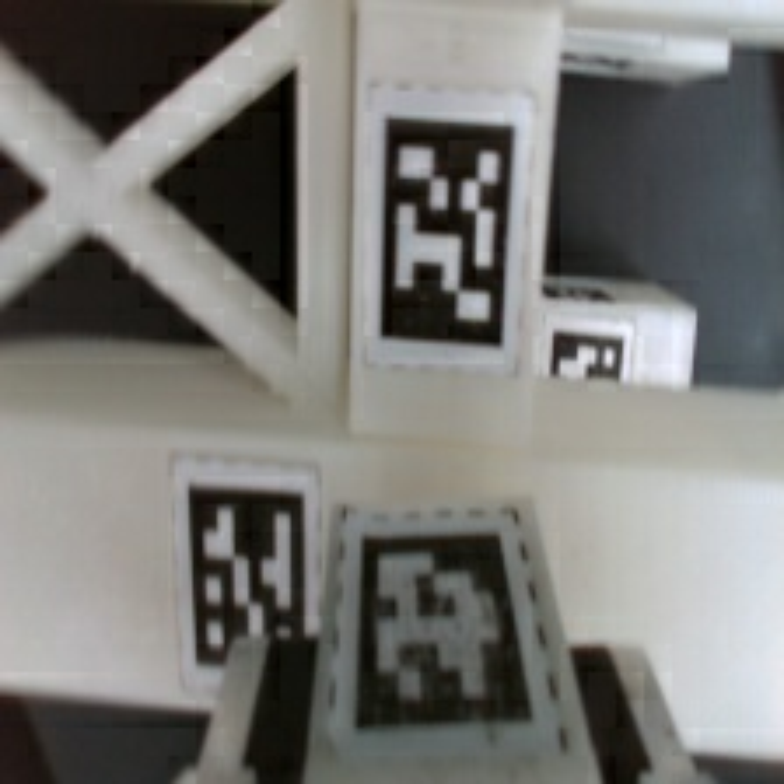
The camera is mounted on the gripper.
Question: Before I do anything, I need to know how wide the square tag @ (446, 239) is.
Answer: 2.6 cm.

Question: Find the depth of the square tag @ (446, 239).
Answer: 9.4 cm.

